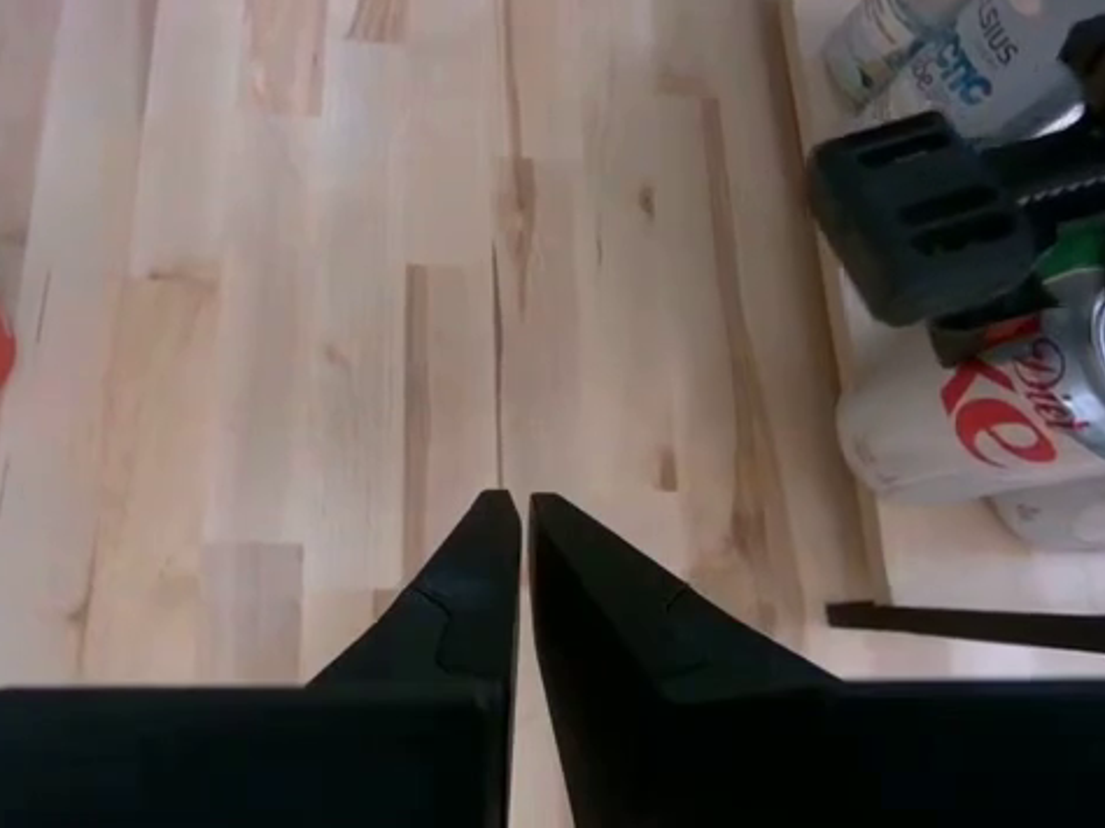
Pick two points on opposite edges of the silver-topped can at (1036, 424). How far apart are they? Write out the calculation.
Actual size ≈ 5.0 cm
Endpoints: (1018, 335), (1049, 483)
Apparent size = √((1049 - 1018)² + (483 - 335)²) = 151 px
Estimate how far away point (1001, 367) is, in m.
0.244
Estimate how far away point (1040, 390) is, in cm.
23.2
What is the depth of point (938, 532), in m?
0.328
